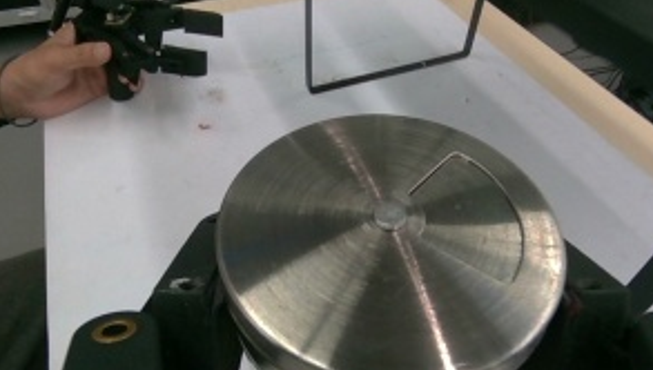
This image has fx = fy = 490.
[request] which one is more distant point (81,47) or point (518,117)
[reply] Point (518,117)
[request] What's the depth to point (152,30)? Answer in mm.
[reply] 484 mm
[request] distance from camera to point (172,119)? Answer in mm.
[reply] 481 mm
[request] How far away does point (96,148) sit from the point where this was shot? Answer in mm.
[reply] 449 mm
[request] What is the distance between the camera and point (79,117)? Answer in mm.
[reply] 482 mm
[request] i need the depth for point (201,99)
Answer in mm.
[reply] 505 mm
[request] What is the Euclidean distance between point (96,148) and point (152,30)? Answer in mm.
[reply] 130 mm
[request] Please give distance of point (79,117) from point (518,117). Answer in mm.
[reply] 439 mm
